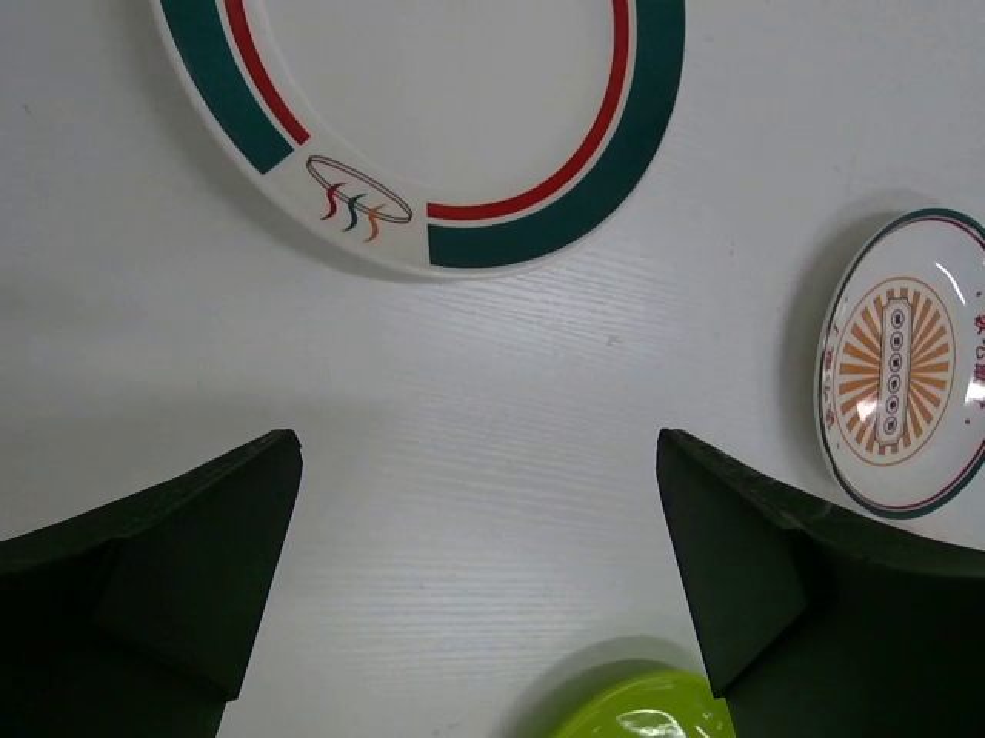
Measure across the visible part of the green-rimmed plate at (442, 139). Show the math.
Physical size ≈ 16.9 cm
Opposite edges: (220, 138), (661, 138)
Apparent size = 661 - 220 = 441 px
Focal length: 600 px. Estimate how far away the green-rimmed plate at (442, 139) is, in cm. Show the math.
Depth = focal length * physical size / apparent size = 600 * 16.9 / 441 = 23.0 cm
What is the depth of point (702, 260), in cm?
29.3
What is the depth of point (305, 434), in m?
0.230
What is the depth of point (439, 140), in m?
0.236
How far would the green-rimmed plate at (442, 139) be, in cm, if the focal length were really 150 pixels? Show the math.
Depth = focal length * physical size / apparent size = 150 * 16.9 / 441 = 5.7 cm
